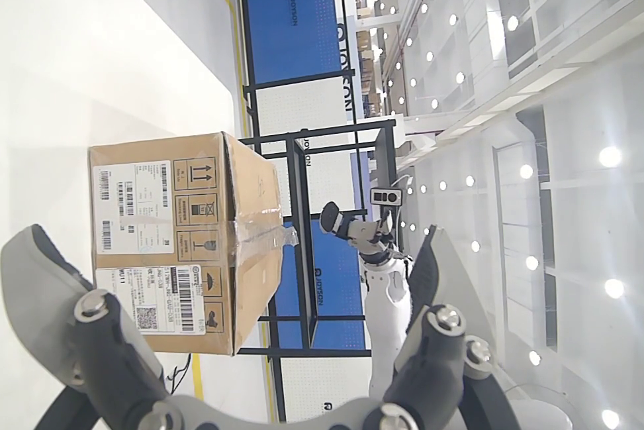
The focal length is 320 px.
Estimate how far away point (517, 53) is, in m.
3.94
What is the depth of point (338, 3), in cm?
320.2
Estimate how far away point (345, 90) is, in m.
3.21
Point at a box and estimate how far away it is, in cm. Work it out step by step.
Location: (189, 235)
Opposite edges: (182, 137), (204, 352)
Size in the image = √((204 - 182)² + (352 - 137)²) = 216 px
Real size ≈ 23.1 cm
Distance = focal length · real size / size in the image = 320 · 23.1 / 216 = 34.2 cm
